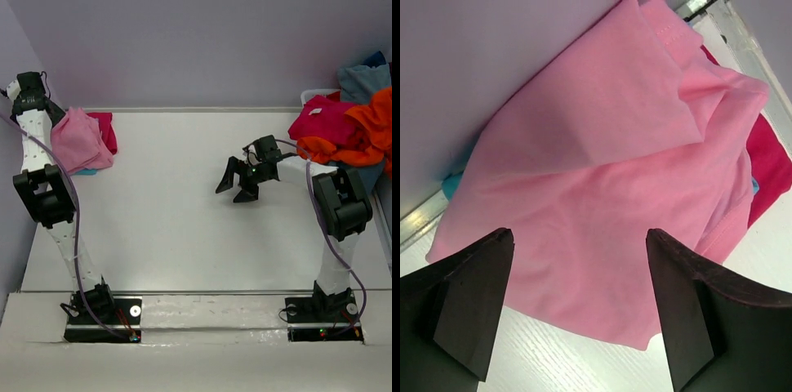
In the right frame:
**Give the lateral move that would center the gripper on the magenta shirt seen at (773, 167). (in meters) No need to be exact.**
right by 0.19 m

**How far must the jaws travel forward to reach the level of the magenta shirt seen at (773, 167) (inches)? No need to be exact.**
~6 in

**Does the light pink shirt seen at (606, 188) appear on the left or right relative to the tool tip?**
right

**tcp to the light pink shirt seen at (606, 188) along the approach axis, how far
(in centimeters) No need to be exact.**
~7 cm

